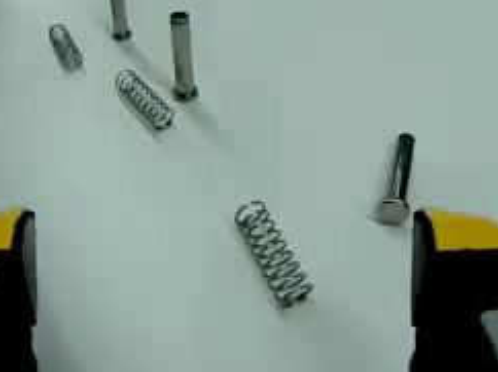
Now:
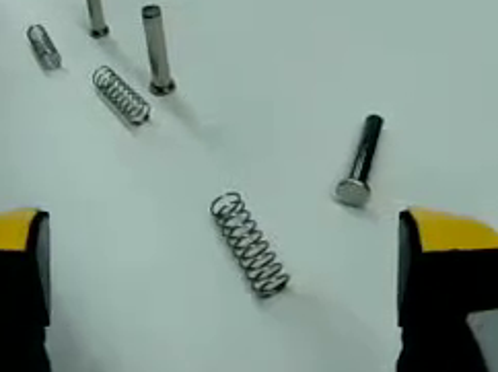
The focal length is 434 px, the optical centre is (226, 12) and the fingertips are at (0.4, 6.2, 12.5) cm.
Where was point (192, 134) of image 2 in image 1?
[212, 141]
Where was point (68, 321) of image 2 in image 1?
[59, 321]
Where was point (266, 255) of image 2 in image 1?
[290, 265]
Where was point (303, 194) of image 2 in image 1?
[333, 206]
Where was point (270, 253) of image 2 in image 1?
[294, 263]
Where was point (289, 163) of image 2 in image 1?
[313, 174]
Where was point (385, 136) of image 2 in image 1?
[415, 153]
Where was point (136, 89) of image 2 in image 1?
[159, 94]
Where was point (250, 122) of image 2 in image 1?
[273, 132]
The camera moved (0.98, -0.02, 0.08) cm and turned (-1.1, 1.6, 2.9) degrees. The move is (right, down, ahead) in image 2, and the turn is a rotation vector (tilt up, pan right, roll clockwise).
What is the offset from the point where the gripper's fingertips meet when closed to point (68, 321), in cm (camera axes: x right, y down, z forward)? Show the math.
Same point in image 1: (59, 321)
Lens distortion: too large to triangulate
Depth by eye ~ 13.3 cm
Right of the camera ~ -6.3 cm
Down from the camera ~ 12.5 cm
From the fingertips = (right, down, depth) - fingertips = (-6.3, 12.5, 13.3) - (0.4, 6.2, 12.5) = (-6.7, 6.3, 0.8) cm
Between the fingers? no
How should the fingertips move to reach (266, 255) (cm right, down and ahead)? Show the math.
Same point in image 1: (290, 265)
Lens distortion: too large to triangulate
Depth by eye ~ 15.9 cm
Right of the camera ~ 1.7 cm
Down from the camera ~ 10.1 cm
From the fingertips = (right, down, depth) - fingertips = (1.7, 10.1, 15.9) - (0.4, 6.2, 12.5) = (1.3, 3.9, 3.4) cm
Between the fingers? no
